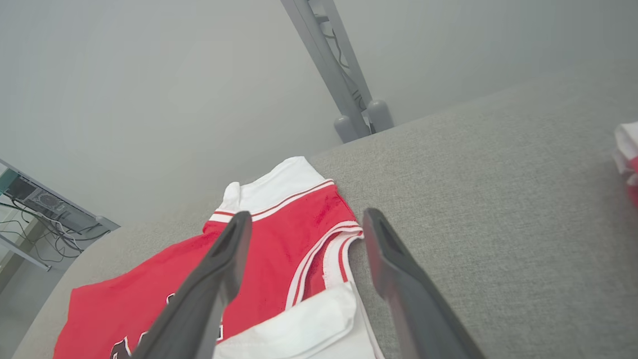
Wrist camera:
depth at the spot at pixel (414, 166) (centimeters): 25.6
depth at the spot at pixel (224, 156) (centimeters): 68.5
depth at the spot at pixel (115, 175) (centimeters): 73.2
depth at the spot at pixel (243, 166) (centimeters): 70.9
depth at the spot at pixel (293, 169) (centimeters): 32.8
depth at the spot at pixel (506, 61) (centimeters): 48.5
